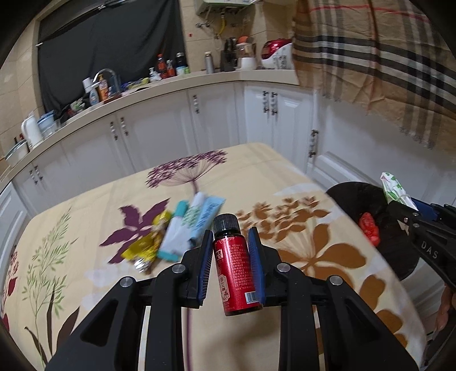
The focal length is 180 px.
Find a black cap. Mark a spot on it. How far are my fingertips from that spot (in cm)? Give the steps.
Where the fingertips would meet: at (230, 237), depth ~ 13.1 cm
Black cap: at (225, 222), depth ~ 12.3 cm
Forward = object depth - fingertip depth = 12.3 - 13.1 = -0.8 cm
Right of the fingertips ~ -0.3 cm
Down from the fingertips ~ -1.3 cm
Distance = sqrt(forward**2 + right**2 + down**2) = sqrt((-0.8)**2 + (-0.3)**2 + (-1.3)**2) = 1.6 cm
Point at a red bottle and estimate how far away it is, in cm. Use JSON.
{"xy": [239, 299], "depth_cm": 8.3}
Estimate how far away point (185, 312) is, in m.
0.13
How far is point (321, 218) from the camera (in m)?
0.20
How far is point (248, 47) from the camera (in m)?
0.94
